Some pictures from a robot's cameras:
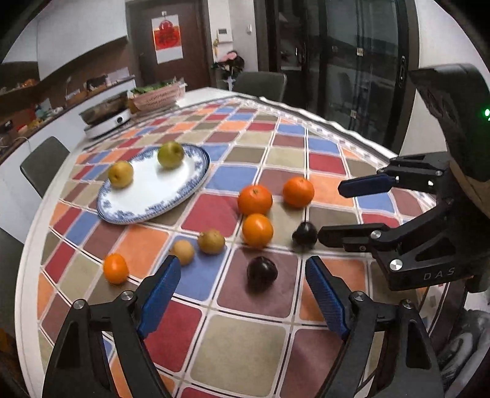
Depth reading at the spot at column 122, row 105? 61.8 centimetres
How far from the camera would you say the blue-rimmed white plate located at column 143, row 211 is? 23.5 centimetres
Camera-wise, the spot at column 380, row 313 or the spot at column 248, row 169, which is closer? The spot at column 380, row 313
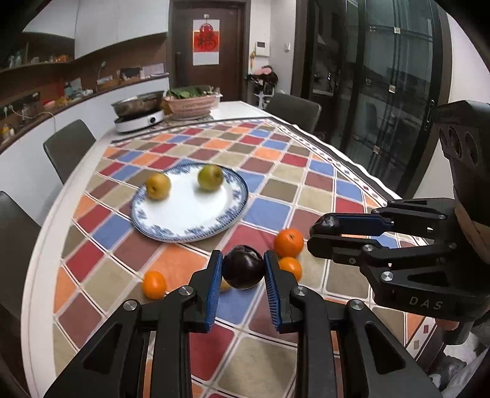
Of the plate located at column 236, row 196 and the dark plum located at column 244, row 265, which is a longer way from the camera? The plate
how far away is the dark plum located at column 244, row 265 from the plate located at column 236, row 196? 23.1 centimetres
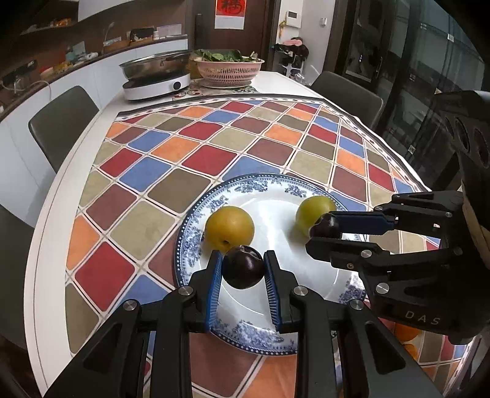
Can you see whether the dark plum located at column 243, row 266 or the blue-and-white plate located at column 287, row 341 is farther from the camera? The blue-and-white plate
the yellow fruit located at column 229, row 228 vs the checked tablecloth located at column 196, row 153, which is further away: The checked tablecloth
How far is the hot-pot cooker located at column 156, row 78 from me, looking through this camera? 44.5 centimetres
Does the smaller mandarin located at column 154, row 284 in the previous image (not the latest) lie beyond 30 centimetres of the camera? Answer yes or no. No
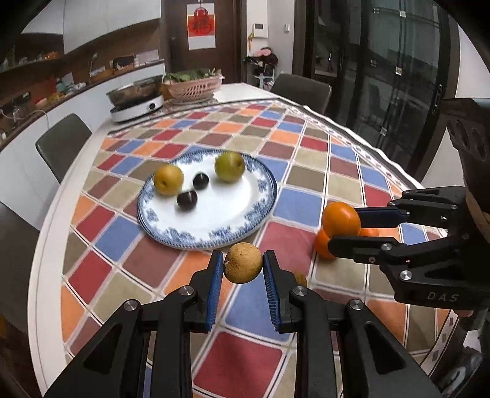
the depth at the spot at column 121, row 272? 19.5 centimetres
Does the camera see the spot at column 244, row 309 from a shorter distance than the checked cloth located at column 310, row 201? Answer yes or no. Yes
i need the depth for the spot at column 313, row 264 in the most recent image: 20.7 centimetres
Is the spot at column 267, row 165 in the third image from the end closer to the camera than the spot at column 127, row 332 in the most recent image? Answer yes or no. No
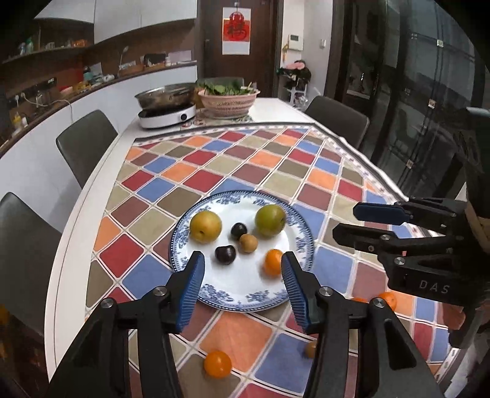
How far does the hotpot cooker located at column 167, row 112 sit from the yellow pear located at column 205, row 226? 56.4 centimetres
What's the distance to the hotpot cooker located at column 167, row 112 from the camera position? 60.2 centimetres
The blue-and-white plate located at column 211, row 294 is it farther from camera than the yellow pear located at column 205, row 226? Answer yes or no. No
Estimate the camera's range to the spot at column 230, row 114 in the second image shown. 83.3 centimetres
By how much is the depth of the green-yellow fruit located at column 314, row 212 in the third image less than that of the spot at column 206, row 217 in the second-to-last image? 7.1 centimetres
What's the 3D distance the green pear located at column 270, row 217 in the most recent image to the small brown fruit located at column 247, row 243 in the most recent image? 5.0 centimetres
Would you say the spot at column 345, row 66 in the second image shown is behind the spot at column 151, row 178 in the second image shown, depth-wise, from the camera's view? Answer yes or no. Yes
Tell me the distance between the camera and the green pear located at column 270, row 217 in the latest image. 27.3 centimetres
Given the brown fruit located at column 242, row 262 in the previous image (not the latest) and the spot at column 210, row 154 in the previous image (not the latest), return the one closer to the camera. The brown fruit located at column 242, row 262 in the previous image (not the latest)
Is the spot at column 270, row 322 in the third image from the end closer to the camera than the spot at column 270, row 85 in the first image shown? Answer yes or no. Yes
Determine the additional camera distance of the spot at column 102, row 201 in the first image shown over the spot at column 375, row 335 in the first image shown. 14.7 centimetres
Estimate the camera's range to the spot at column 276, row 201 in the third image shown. 23.9 centimetres
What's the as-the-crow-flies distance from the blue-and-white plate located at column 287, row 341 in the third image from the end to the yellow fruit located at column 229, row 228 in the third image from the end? 11.5 centimetres
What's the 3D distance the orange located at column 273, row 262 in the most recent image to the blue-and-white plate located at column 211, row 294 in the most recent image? 8.9 centimetres
